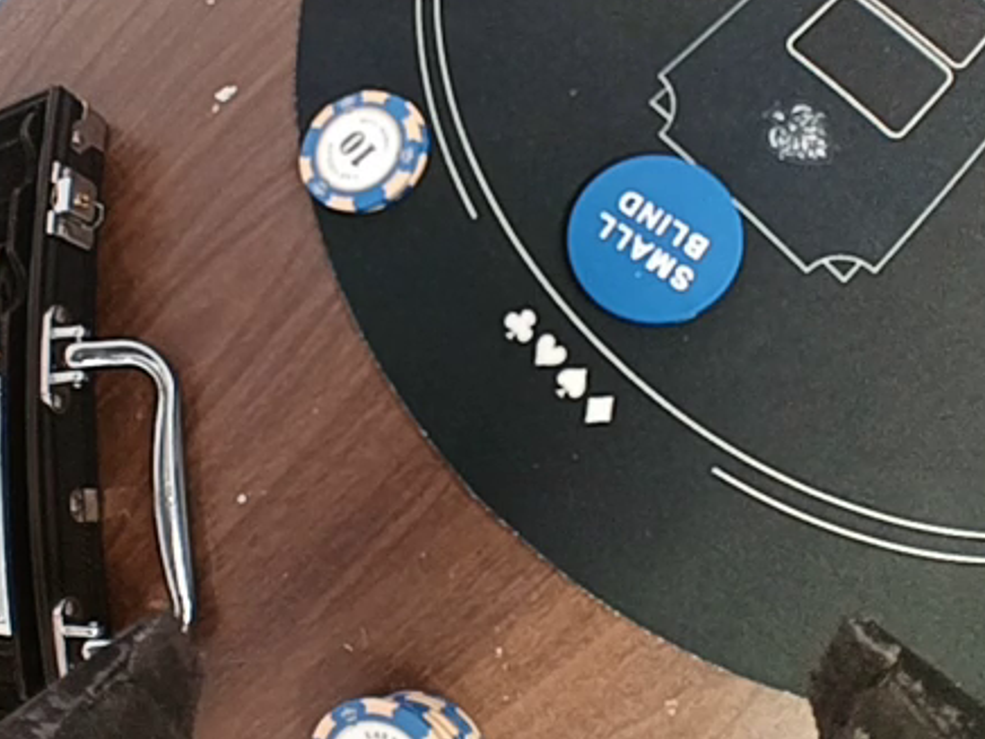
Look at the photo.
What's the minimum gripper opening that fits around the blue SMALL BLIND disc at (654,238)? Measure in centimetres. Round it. 5 cm
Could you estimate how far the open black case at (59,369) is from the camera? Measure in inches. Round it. 9 in
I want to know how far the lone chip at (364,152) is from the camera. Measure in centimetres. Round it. 23 cm
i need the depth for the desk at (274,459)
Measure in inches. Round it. 9 in
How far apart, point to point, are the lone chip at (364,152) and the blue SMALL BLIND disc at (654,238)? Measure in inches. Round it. 4 in
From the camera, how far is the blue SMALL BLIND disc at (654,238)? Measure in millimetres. 207 mm
